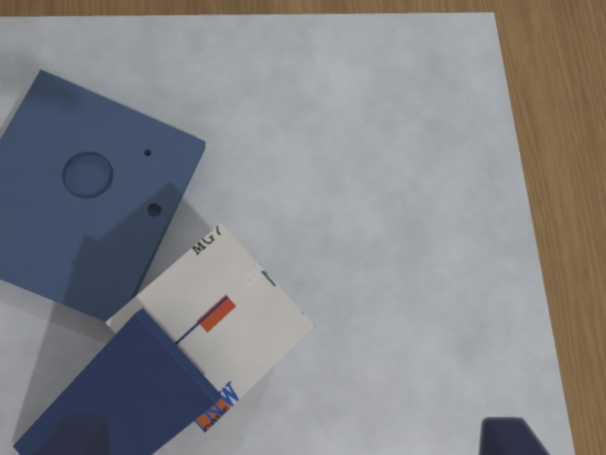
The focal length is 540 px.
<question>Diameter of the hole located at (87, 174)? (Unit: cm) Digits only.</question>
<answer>4</answer>
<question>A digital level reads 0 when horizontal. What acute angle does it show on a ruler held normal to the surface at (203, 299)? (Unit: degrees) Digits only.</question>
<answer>90</answer>
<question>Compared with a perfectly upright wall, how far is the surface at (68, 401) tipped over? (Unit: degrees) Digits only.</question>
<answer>47</answer>
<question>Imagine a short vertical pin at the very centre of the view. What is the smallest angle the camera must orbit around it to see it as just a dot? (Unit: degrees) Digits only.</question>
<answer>14</answer>
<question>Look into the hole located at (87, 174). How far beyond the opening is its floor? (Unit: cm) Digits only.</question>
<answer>1</answer>
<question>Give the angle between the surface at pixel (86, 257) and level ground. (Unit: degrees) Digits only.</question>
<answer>0</answer>
